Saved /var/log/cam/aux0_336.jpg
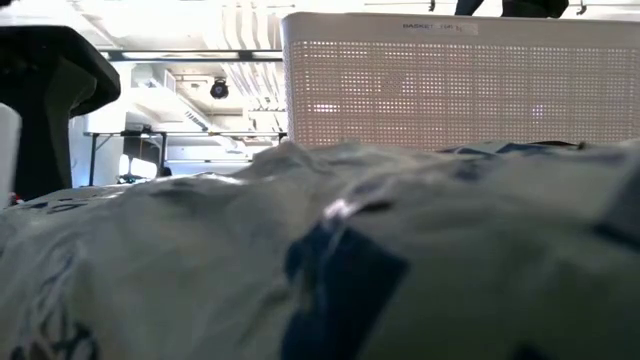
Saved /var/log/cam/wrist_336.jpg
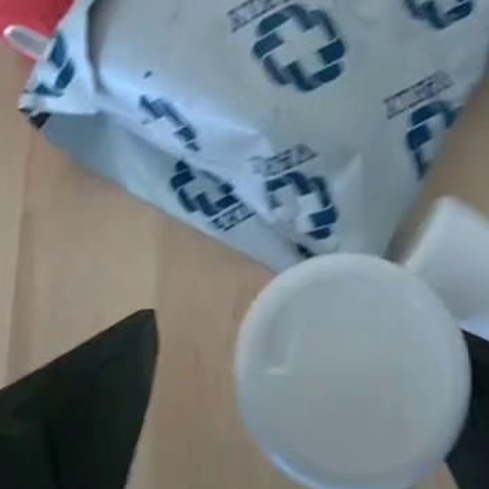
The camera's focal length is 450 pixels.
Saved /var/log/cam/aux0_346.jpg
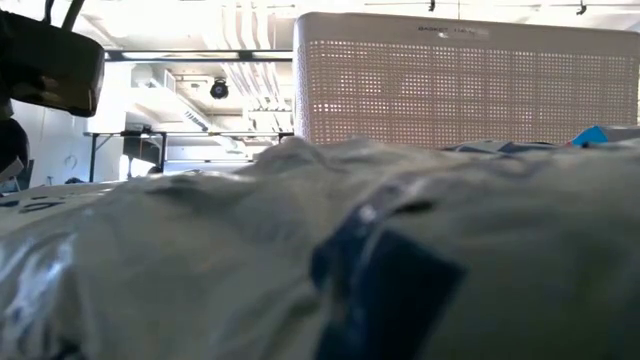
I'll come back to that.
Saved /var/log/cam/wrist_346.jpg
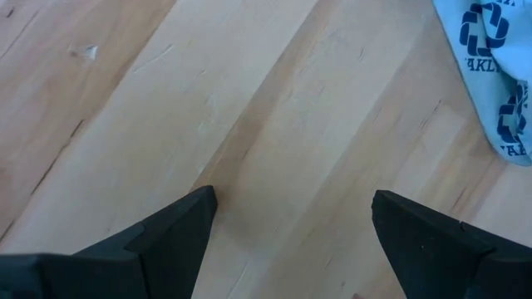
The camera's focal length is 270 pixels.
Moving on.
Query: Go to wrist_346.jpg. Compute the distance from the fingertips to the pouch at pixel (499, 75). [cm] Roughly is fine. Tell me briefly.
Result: 11 centimeters from the fingertips.
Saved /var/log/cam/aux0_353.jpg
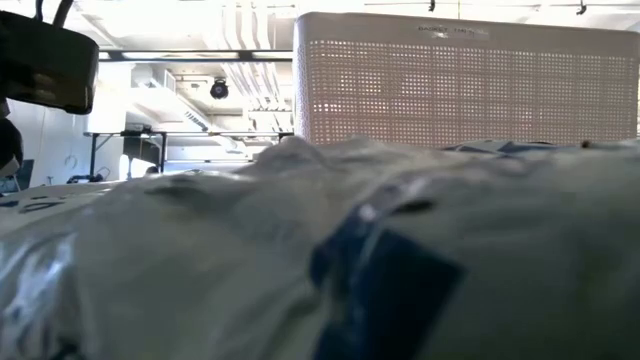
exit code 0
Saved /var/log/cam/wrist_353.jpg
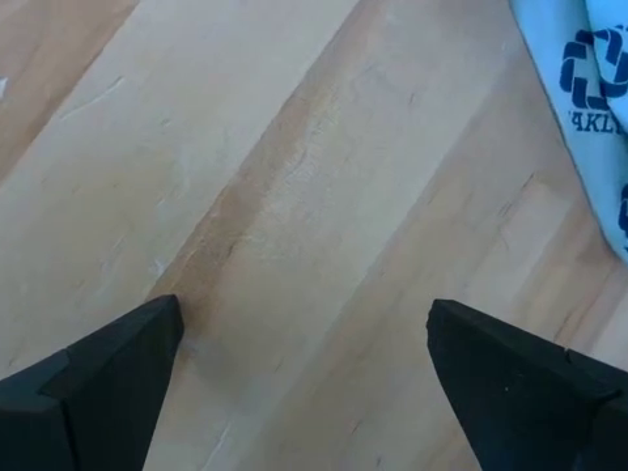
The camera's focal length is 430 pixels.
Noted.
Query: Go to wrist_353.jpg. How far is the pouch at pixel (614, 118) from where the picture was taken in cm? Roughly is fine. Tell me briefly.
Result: Roughly 13 centimeters.
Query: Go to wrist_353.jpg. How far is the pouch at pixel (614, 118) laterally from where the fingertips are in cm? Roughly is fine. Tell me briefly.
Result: Something like 9 centimeters to the right.
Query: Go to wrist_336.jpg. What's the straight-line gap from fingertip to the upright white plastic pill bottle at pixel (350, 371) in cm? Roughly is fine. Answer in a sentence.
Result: That's about 4 centimeters.
